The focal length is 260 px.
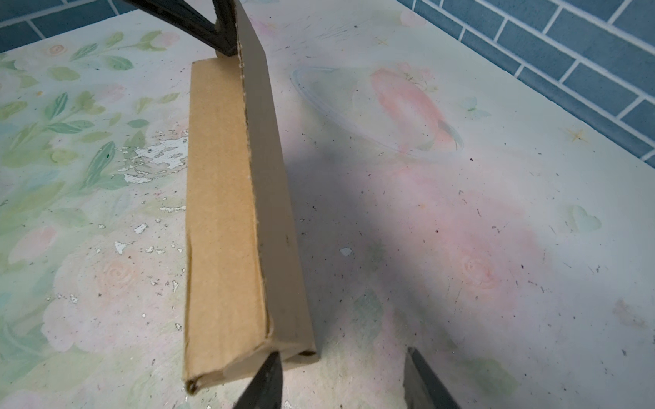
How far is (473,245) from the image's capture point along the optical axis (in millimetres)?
283

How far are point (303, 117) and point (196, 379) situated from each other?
330 millimetres

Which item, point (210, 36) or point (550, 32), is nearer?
point (210, 36)

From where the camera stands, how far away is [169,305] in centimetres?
25.5

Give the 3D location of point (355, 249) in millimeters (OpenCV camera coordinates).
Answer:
(32, 47, 280)

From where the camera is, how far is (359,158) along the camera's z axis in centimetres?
34.0

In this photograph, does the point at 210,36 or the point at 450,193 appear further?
the point at 450,193

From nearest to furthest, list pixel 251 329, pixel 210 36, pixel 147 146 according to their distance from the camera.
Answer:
pixel 251 329 < pixel 210 36 < pixel 147 146

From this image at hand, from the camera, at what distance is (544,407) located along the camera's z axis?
0.21 meters

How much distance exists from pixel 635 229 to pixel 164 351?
0.53m

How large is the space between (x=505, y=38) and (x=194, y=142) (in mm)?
527

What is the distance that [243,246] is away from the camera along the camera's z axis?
0.11 m

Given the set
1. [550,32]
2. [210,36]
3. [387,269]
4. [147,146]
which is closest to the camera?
[210,36]

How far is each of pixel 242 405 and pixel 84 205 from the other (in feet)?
1.15

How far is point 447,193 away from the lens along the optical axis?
0.32 metres

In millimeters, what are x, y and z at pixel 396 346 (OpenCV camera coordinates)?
(65, 124, 236)

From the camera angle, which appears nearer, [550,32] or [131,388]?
[131,388]

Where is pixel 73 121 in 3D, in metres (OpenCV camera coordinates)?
(-0.336, -0.102, 0.368)

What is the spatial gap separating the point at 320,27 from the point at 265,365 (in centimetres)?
52.9

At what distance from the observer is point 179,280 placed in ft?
0.87

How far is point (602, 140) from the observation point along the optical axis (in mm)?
358

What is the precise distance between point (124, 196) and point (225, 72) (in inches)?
8.90

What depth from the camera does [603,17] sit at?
0.33 metres
